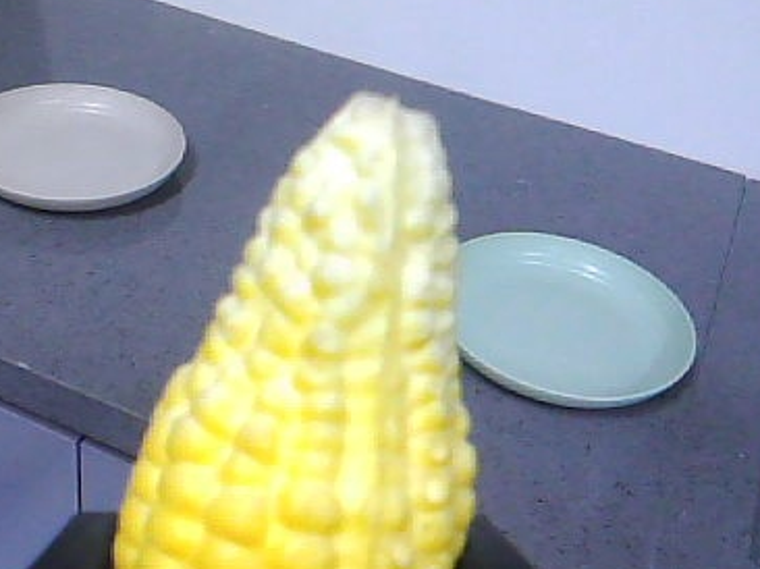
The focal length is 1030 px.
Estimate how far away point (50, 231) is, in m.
0.847
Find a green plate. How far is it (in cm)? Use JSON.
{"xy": [567, 324], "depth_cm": 80.6}
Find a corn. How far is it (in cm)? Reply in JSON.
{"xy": [295, 516], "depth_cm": 9.1}
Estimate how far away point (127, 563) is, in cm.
10.0
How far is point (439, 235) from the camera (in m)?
0.102
